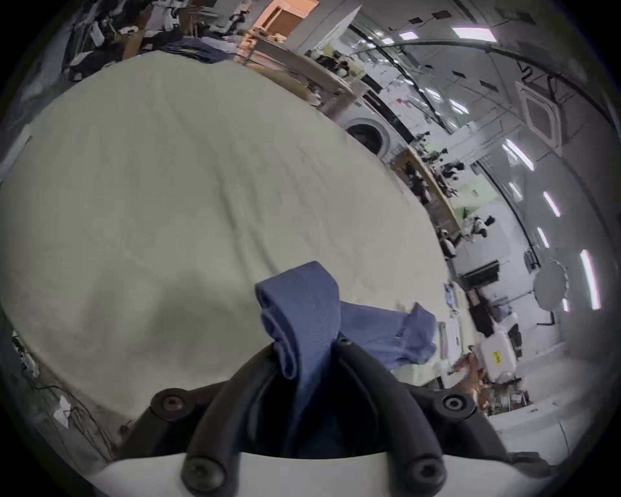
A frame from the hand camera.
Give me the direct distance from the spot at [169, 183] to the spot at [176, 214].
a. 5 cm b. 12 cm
a.

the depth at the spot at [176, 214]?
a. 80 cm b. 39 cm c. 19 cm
c.

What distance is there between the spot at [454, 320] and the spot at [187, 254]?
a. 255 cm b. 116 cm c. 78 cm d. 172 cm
b.

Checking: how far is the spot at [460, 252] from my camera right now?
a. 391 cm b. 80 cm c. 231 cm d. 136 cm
a.

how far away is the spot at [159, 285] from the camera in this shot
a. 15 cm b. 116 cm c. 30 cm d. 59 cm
a.

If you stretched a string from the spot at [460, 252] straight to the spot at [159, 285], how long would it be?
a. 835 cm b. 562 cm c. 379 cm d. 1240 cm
b.

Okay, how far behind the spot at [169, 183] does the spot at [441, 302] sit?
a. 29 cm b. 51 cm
b.

